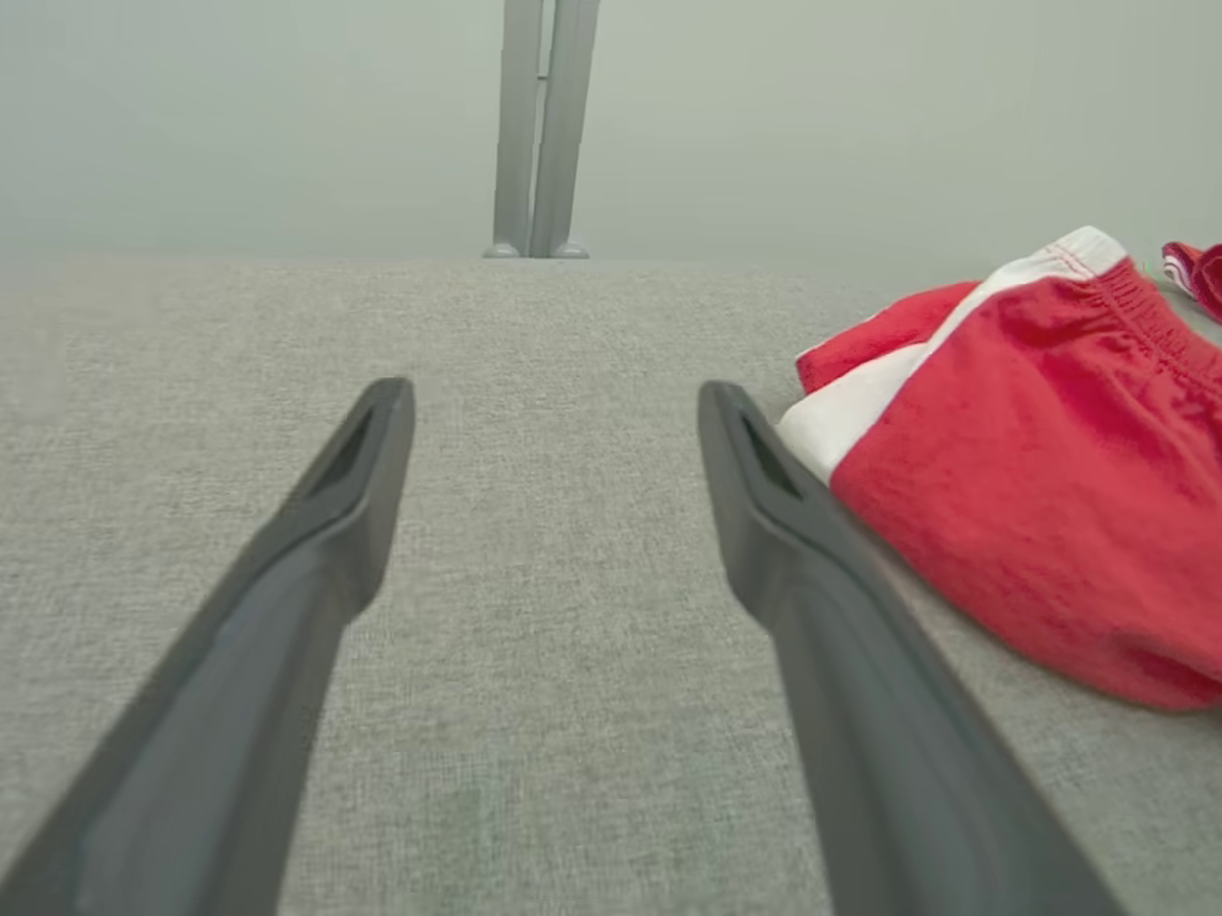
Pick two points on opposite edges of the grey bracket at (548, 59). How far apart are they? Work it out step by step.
Real size ≈ 7.9 cm
Endpoints: (502, 56), (591, 62)
Size in the image = √((591 − 502)² + (62 − 56)²) = 89 px
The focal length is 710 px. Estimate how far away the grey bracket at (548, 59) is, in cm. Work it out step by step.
Distance from the camera = focal length × real size ÷ size in the image = 710 × 7.9 ÷ 89 = 63.0 cm
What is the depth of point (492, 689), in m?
0.175
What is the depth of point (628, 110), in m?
0.657
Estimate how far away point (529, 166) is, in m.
0.673
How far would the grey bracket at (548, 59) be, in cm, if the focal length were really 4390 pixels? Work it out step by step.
Distance from the camera = focal length × real size ÷ size in the image = 4390 × 7.9 ÷ 89 = 389.7 cm
